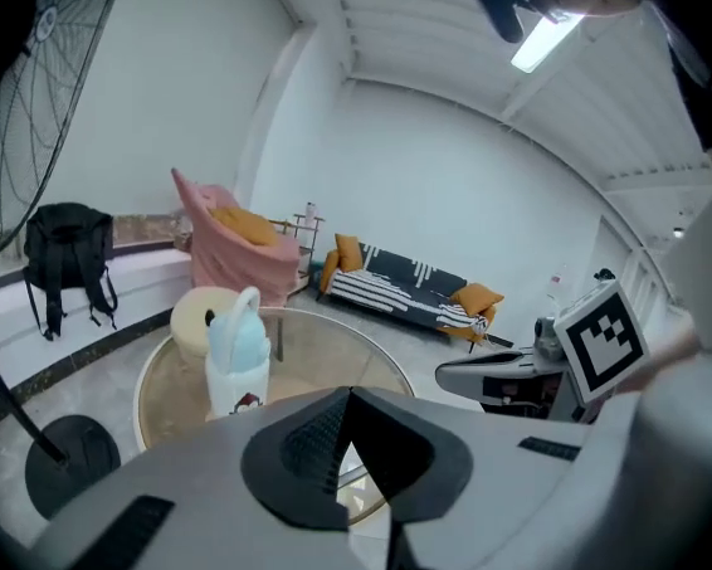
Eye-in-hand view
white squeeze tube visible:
No.
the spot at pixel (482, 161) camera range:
1.79 m.
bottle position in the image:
(234, 357)
